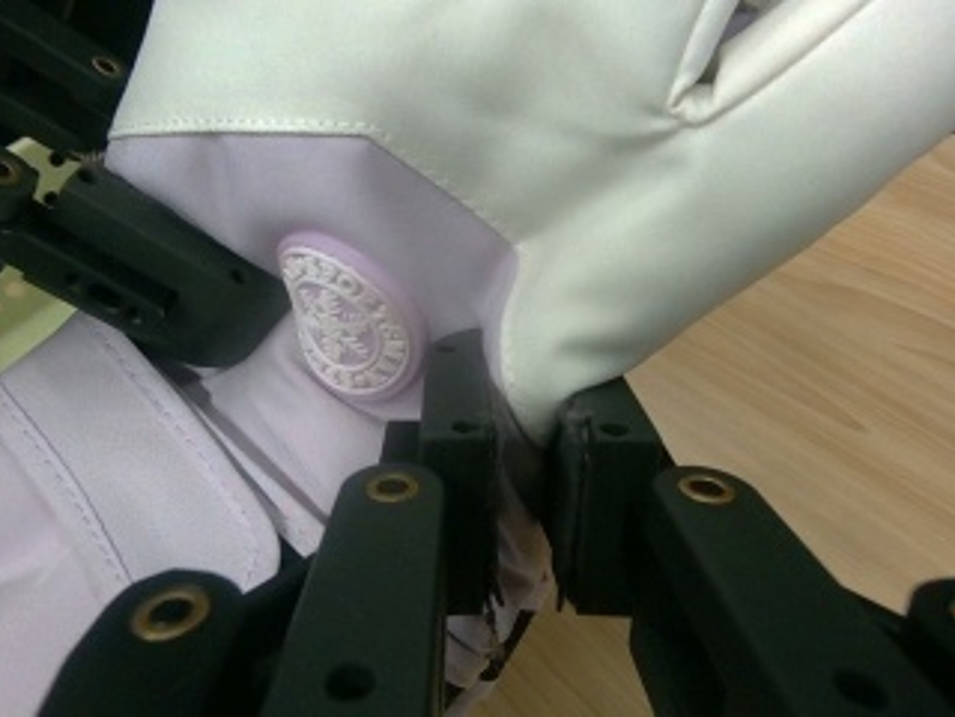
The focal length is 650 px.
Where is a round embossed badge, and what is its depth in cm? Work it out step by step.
Pixel: (362, 336)
Opposite edges: (338, 244), (377, 398)
Span in the image = √((377 - 338)² + (398 - 244)²) = 159 px
Actual span ≈ 2.4 cm
Distance = focal length · actual span / span in the image = 650 · 2.4 / 159 = 9.8 cm
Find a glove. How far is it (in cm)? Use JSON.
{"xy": [529, 171], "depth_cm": 8.3}
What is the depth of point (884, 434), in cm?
26.0
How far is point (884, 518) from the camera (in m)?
0.243
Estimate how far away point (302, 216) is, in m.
0.090
